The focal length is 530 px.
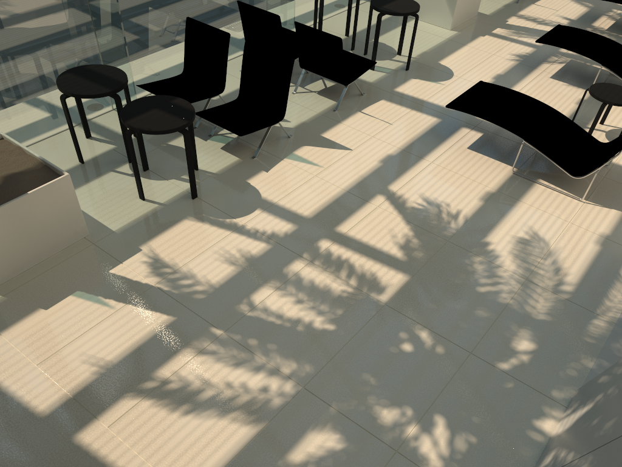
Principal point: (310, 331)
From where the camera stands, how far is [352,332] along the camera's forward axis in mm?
4331

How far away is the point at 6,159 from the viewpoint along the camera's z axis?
458cm

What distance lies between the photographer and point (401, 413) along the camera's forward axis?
12.6ft

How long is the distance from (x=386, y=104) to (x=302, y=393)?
15.4ft

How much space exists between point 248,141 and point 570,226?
11.9 ft

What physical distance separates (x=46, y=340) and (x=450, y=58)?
7120 millimetres

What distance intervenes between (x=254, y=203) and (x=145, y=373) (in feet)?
7.42

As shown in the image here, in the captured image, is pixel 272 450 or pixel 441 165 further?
pixel 441 165

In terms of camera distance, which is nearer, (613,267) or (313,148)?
(613,267)

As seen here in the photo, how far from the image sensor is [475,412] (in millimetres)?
3891

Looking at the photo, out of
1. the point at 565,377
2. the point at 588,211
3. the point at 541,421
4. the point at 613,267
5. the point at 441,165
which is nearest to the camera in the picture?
the point at 541,421

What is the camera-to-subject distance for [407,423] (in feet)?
12.5

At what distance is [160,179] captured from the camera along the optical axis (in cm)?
557

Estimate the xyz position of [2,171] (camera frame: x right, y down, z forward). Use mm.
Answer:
(-2596, -1352, 4452)

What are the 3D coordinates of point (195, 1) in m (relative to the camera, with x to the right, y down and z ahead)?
(-1.44, -4.12, 6.60)

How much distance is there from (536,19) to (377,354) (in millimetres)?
8433

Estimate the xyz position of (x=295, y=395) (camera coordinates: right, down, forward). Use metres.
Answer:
(-0.11, 0.47, 3.91)

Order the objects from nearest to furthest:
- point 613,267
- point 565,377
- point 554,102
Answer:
point 565,377 → point 613,267 → point 554,102

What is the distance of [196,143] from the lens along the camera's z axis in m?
6.07

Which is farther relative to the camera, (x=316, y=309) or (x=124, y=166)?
(x=124, y=166)

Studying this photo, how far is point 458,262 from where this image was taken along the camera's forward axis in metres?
4.98

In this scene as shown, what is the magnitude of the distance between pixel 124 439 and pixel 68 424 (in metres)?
0.42

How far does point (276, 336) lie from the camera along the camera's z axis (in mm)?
4257
